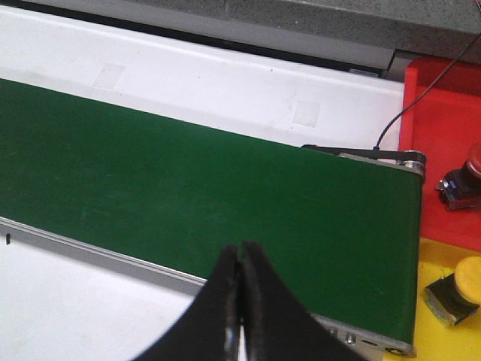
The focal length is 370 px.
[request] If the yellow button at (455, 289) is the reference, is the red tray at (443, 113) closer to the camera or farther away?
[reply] farther
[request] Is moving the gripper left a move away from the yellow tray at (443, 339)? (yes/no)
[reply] yes
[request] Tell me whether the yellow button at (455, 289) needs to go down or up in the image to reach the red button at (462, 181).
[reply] up
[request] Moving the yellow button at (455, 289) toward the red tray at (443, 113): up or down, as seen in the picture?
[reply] up
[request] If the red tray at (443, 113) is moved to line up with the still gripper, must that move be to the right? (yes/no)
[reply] no
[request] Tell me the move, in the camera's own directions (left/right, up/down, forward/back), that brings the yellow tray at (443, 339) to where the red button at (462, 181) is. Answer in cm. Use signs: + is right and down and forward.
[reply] [3.7, -13.9, 3.5]
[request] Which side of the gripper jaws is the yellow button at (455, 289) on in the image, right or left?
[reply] right
